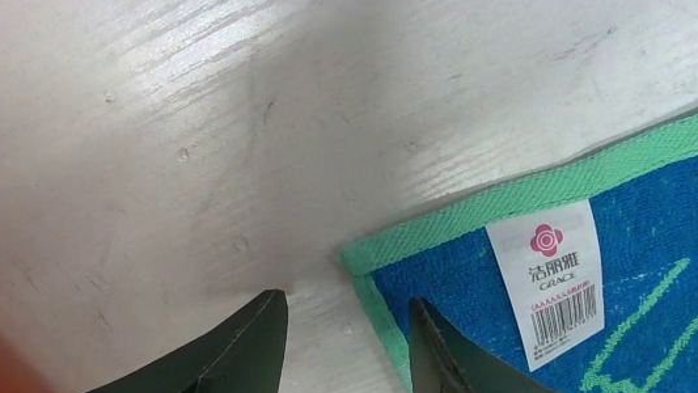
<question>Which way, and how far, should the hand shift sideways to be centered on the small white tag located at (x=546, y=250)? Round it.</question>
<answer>6 cm right</answer>
